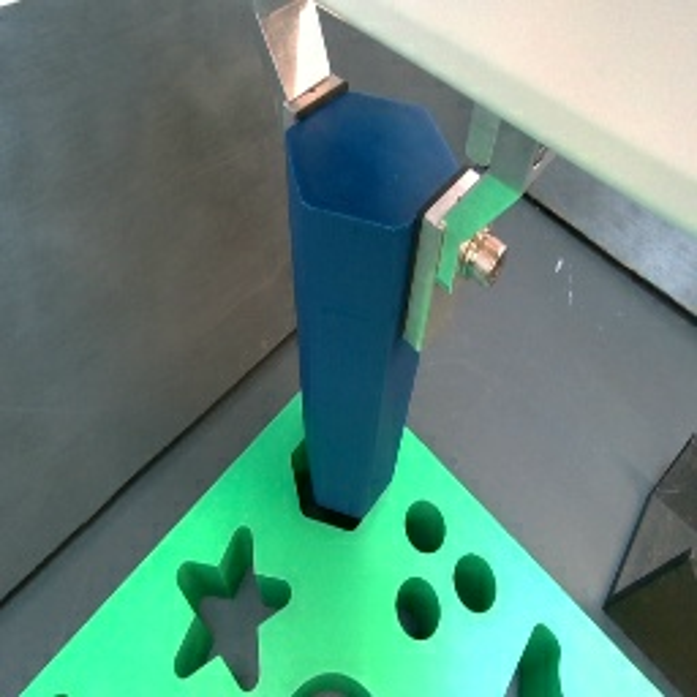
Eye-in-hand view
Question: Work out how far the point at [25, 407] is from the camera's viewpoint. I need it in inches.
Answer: 9.3

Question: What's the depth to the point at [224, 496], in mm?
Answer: 226

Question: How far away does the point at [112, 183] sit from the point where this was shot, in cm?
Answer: 24.9

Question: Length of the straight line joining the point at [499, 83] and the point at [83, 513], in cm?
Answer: 28.7

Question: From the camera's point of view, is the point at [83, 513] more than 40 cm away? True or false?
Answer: false

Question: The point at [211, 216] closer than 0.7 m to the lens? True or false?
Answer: true

